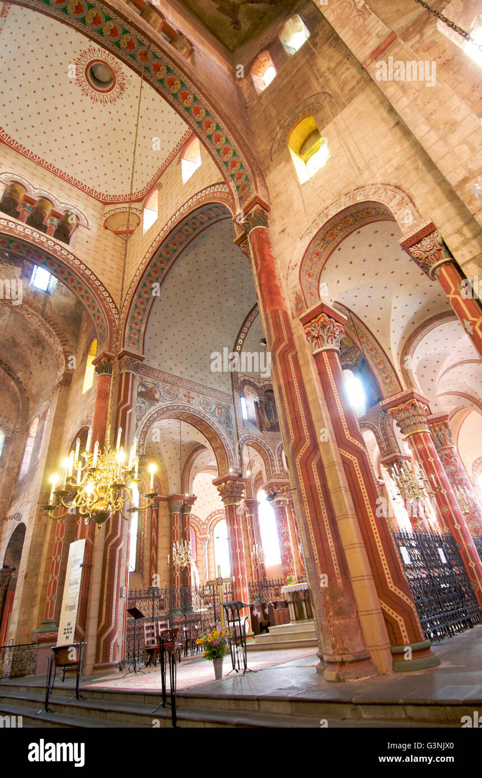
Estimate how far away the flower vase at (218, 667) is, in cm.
540.6
